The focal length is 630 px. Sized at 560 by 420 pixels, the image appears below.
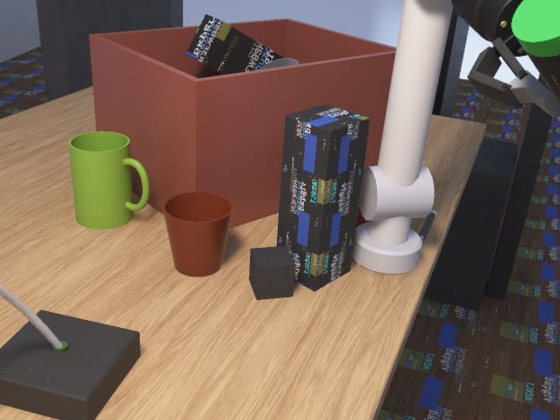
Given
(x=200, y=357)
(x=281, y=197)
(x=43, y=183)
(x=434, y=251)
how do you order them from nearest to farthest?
(x=200, y=357) < (x=281, y=197) < (x=434, y=251) < (x=43, y=183)

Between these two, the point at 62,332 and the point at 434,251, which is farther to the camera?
the point at 434,251

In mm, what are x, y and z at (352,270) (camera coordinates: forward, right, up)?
(811, 93, -79)

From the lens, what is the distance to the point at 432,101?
2.378 feet

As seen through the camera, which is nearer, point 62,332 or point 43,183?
point 62,332

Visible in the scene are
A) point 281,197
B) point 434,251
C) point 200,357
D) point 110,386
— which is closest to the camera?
point 110,386

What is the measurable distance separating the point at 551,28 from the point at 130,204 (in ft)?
2.023

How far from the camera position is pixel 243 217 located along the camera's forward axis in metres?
0.901

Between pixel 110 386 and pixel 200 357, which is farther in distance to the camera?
pixel 200 357

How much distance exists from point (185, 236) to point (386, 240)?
0.256 meters

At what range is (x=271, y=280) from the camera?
73.2 cm

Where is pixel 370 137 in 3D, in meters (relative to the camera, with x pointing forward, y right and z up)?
(1.018, 0.147, 0.118)

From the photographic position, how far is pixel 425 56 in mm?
689

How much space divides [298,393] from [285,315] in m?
0.124

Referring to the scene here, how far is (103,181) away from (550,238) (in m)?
2.356

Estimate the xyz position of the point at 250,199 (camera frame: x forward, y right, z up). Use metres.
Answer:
(0.897, -0.043, 0.015)

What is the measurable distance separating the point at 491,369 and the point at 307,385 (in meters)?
1.476

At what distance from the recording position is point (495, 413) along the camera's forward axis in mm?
1752

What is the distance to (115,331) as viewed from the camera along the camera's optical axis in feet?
2.027

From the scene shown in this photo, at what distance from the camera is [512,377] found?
6.206 ft

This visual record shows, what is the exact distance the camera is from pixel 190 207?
80.4 centimetres

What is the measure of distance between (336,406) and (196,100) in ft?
1.312

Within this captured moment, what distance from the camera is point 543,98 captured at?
45.7 centimetres
